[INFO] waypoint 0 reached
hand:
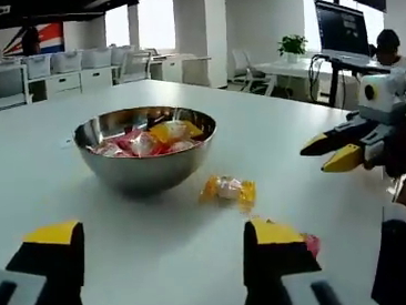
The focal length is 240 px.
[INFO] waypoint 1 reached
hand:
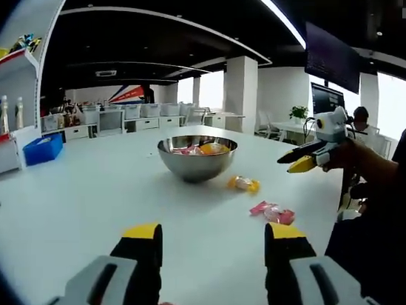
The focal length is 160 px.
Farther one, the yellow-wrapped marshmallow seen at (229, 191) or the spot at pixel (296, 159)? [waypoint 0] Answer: the spot at pixel (296, 159)
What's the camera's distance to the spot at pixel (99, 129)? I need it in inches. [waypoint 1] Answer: approximately 74.6 inches
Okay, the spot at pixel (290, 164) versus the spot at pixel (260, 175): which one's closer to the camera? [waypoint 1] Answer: the spot at pixel (260, 175)
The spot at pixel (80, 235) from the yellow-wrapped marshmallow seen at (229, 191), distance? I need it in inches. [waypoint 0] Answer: approximately 9.2 inches
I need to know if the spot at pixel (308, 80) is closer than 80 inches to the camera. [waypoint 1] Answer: no
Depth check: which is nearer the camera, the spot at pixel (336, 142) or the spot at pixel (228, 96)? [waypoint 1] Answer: the spot at pixel (336, 142)
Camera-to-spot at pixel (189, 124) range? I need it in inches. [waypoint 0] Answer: approximately 14.4 inches
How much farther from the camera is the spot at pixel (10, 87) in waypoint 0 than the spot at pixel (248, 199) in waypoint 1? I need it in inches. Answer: 49.7 inches
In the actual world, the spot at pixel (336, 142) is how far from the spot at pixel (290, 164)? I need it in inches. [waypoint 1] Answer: approximately 10.1 inches
